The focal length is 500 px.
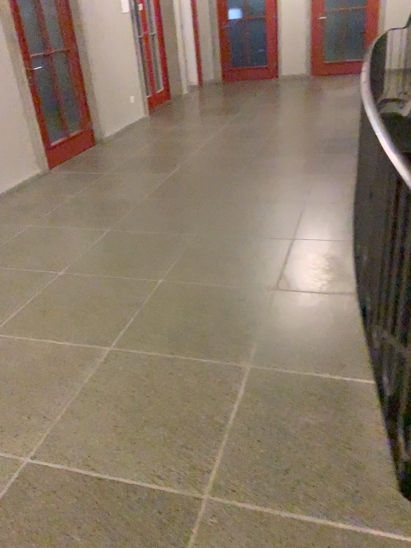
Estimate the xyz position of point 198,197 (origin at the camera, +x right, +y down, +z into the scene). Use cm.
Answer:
(-6, -65, 415)

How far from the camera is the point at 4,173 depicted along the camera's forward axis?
4526 mm

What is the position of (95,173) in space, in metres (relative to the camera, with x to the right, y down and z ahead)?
(-1.10, -1.01, 4.98)

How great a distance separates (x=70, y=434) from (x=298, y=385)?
0.93 m

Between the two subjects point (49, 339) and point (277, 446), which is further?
point (49, 339)

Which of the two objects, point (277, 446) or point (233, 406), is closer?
point (277, 446)

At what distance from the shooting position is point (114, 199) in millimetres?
4293

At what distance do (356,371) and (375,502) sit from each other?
0.63 m

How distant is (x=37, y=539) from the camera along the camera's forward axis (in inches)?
60.2

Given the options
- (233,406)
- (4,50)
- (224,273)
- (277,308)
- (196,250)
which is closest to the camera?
(233,406)

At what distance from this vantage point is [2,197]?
457 cm

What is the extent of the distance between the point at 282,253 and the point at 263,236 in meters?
0.28

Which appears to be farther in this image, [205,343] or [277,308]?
[277,308]

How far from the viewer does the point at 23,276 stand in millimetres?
3168

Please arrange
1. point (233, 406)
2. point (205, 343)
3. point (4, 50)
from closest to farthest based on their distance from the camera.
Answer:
point (233, 406), point (205, 343), point (4, 50)

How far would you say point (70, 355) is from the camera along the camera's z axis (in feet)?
7.79

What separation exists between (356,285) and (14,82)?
3622mm

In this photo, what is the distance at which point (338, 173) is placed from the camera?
4403mm

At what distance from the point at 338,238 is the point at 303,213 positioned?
50cm

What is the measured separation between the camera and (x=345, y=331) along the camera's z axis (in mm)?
2342

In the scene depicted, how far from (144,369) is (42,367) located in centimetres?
50

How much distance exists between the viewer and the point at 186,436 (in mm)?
1856

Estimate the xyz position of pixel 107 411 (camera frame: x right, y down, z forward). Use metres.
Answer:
(-0.40, 0.56, 2.01)
